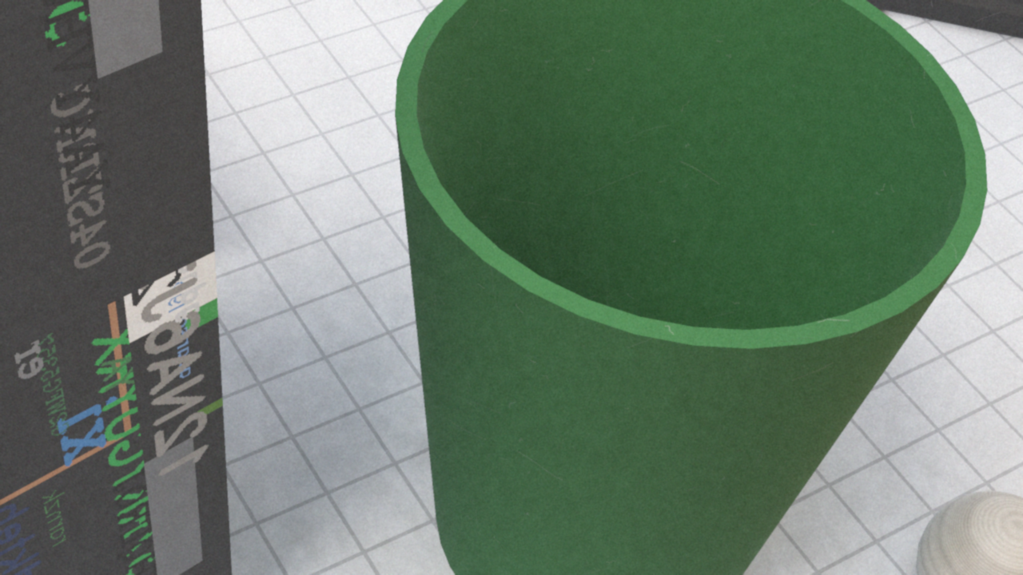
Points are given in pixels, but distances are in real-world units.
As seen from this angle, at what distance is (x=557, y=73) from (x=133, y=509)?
97 mm

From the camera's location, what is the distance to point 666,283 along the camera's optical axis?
294mm

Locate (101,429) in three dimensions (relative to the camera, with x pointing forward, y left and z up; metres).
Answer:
(0.212, 0.055, -0.019)

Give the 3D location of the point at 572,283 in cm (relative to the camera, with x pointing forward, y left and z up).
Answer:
(29.5, -1.1, 0.1)

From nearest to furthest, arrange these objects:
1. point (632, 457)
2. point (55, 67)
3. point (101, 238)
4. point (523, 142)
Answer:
point (55, 67)
point (101, 238)
point (632, 457)
point (523, 142)

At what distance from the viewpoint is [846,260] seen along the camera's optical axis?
0.854ft

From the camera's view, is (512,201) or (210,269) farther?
(512,201)

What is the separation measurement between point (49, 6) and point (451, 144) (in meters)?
0.097

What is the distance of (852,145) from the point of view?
25.4cm

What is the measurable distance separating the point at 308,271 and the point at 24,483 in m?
0.130

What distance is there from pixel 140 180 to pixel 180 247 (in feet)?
0.050

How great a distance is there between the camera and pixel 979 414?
1.072 feet

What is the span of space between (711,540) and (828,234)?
2.18 inches

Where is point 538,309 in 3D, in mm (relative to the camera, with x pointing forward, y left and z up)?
(202, -3, -3)

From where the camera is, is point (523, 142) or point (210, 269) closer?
point (210, 269)

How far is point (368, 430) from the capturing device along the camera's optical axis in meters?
0.308

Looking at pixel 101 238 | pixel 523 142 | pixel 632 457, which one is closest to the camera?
pixel 101 238

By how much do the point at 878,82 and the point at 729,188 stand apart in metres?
0.038

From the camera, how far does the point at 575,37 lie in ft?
0.846

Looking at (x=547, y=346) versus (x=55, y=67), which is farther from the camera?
(x=547, y=346)

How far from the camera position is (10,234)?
0.177 metres

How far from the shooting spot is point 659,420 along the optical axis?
8.37 inches

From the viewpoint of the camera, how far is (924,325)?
34.2 cm
